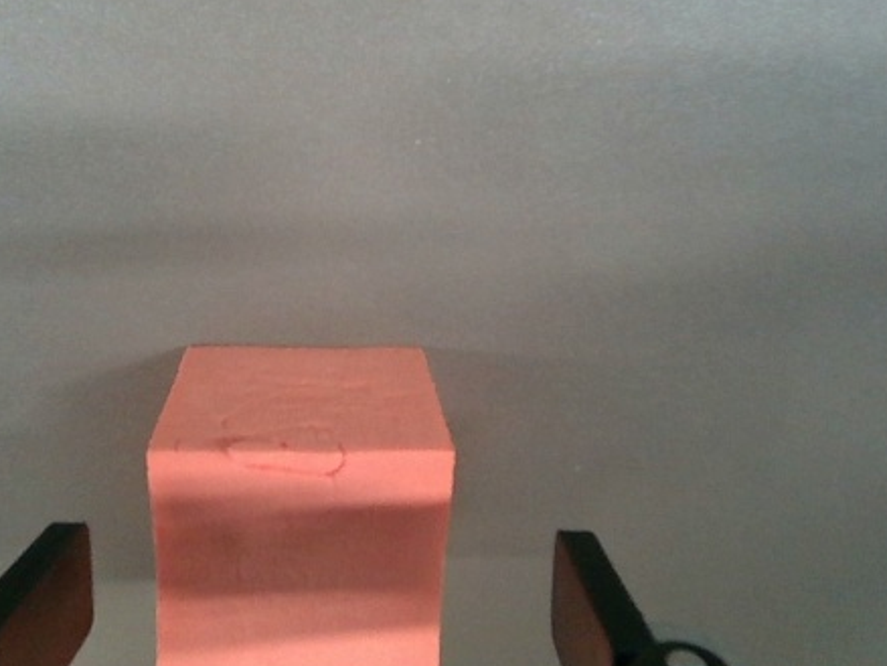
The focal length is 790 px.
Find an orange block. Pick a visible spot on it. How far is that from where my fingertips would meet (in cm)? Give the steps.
Where the fingertips would meet: at (323, 574), depth ≈ 16.4 cm
Orange block: at (296, 460), depth ≈ 15.1 cm
Ahead = object depth - fingertip depth = 15.1 - 16.4 = -1.3 cm
Right of the fingertips ≈ -0.4 cm
Down from the fingertips ≈ -2.7 cm
Straight-line distance = √(ahead² + right² + down²) = √((-1.3)² + (-0.4)² + (-2.7)²) = 3.0 cm
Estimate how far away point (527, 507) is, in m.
0.222
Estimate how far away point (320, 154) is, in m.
0.192
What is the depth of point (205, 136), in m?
0.189
